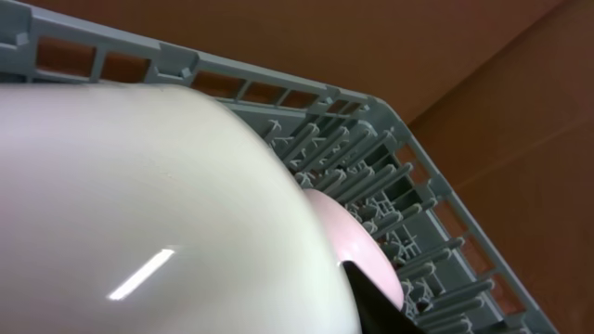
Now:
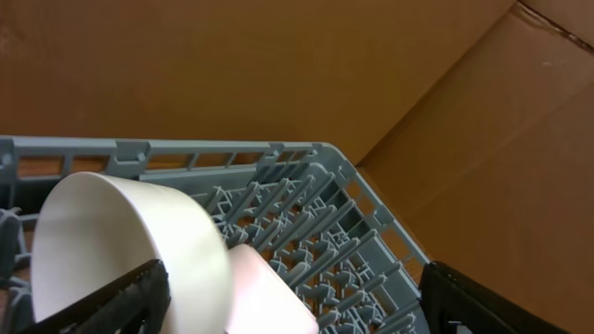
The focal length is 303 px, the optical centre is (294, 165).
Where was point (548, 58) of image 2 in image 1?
out of view
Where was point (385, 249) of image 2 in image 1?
[437, 223]
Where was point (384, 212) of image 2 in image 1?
[441, 183]
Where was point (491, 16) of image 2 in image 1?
out of view
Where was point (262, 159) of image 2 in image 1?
[314, 104]
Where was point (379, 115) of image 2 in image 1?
[433, 78]
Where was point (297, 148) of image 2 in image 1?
[352, 98]
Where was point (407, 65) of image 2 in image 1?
[482, 18]
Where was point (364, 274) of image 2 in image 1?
[409, 248]
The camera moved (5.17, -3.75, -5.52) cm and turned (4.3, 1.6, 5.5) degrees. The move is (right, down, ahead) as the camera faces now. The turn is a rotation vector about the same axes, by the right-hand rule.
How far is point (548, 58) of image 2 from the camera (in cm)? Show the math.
Same point in image 1: out of view, so can't triangulate
Depth by eye: about 54.3 cm
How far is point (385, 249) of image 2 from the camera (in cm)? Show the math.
Same point in image 1: (437, 223)
Lens distortion: small
With the camera's turn undone = (437, 223) rotated by (-4.3, -1.6, -5.5) degrees = (435, 232)
Disparity in x = 435 - 385 = 50 px
Pixels from centre = 435 - 294 = 141 px
Depth = (focal length * move right - pixels from centre * move ahead) / disparity = (303 * 5.17 - 141 * (-5.52)) / 50 = (1566.51 - (-778.32)) / 50 = 2344.83 / 50 = 46.9 cm
